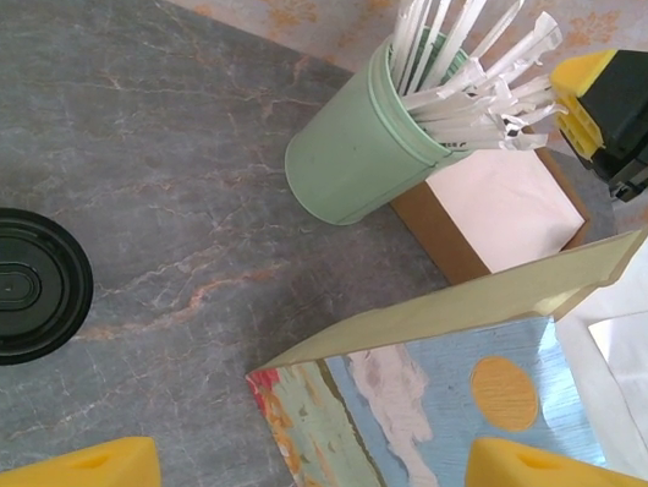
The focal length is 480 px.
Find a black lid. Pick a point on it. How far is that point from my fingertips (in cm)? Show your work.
Where the fingertips would meet: at (311, 459), depth: about 9.4 cm
Black lid: at (6, 277), depth: about 28.6 cm
Forward = object depth - fingertip depth = 28.6 - 9.4 = 19.2 cm
Right of the fingertips: about -18.0 cm
Down from the fingertips: about -3.7 cm
Distance = sqrt(forward^2 + right^2 + down^2) = sqrt(19.2^2 + (-18.0)^2 + (-3.7)^2) = 26.6 cm
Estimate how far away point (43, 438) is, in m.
0.31
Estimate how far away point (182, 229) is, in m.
0.40
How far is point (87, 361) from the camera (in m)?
0.34
